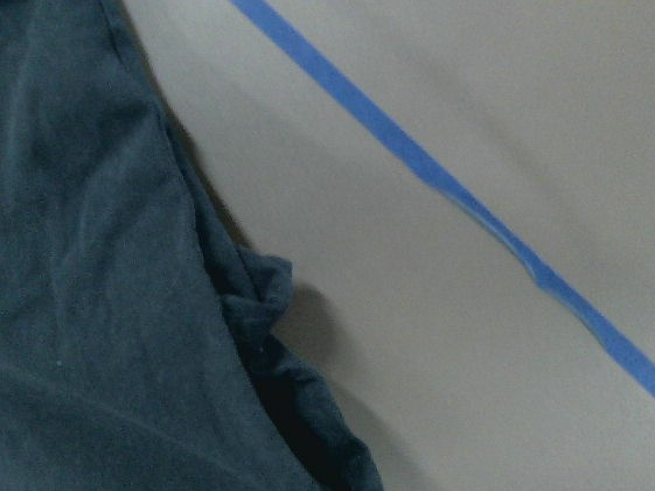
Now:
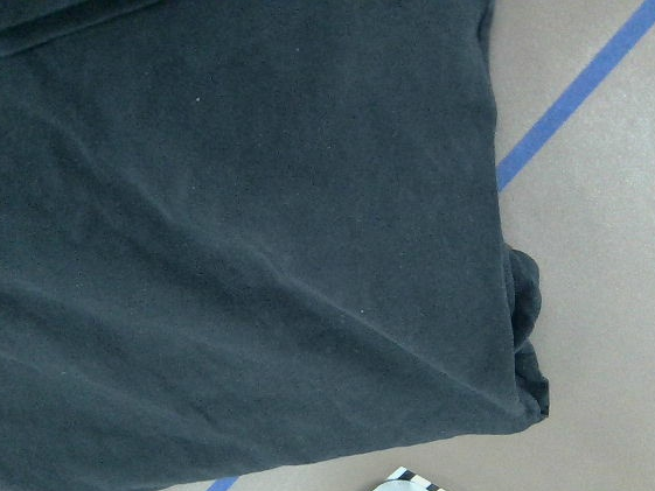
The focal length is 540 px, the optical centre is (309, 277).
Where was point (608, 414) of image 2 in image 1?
out of view
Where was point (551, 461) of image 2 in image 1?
out of view
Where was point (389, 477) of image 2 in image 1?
out of view
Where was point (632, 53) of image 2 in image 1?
out of view
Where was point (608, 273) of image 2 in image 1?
out of view
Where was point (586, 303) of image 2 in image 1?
out of view
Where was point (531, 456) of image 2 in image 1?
out of view
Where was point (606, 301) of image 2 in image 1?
out of view
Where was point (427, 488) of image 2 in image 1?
out of view
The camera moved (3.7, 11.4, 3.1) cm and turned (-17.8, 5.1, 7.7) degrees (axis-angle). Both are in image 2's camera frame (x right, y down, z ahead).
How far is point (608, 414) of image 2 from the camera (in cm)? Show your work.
Match in image 1: out of view, so can't triangulate
Estimated depth ≈ 31.2 cm
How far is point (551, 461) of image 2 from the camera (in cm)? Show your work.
Match in image 1: out of view, so can't triangulate
Estimated depth ≈ 32.6 cm
